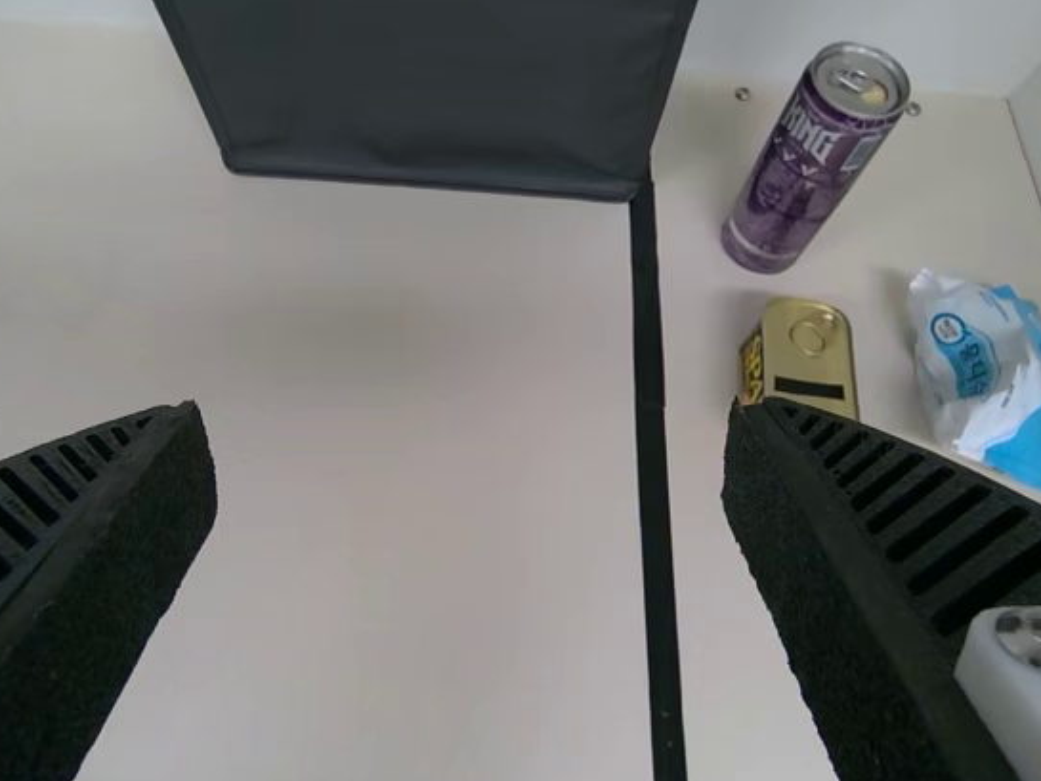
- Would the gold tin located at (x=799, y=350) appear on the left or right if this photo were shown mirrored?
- left
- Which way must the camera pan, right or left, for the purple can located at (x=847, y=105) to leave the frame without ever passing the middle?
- left
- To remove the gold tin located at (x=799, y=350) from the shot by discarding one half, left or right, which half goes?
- right
